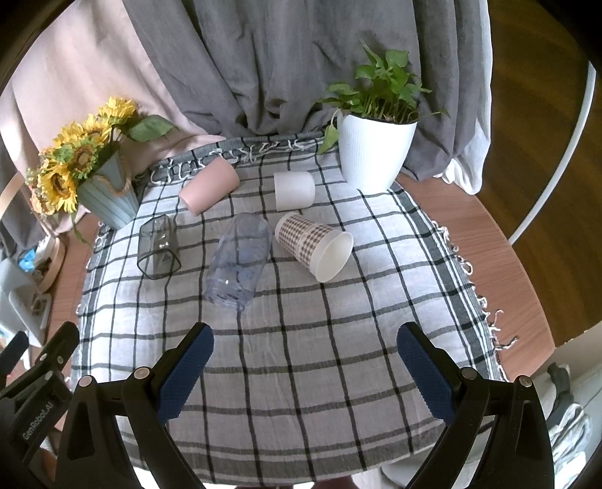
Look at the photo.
Question: To make the pink cup near (216,180)'s bounding box enclose the green plant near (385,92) as well, do you extend it on the right or left side?
Answer: Right.

Question: If a reach ended at the green plant instead of the pink cup near (216,180), which way must the arm go to fix it, right or left?
Answer: Left.

Question: If each object's y is its pixel distance from the top edge of the image, which is farther from zero, the white cup near (295,187) or the green plant?
Answer: The white cup.

